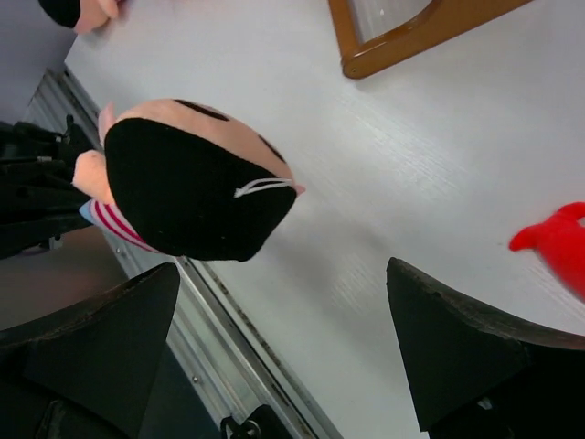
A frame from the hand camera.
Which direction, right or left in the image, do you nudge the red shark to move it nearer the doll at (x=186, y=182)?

left

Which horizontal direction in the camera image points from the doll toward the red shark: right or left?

right

